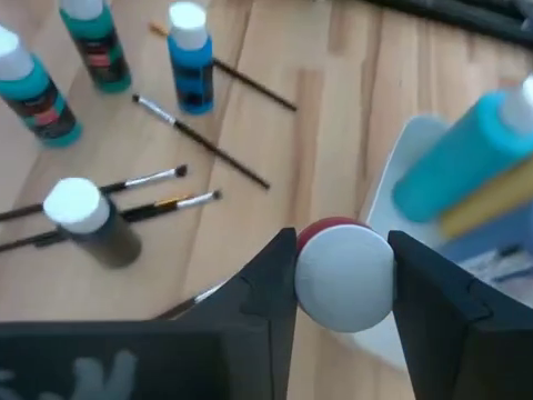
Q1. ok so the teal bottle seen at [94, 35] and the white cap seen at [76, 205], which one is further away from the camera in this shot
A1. The teal bottle, by depth.

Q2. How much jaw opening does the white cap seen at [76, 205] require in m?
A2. 0.032 m, roughly.

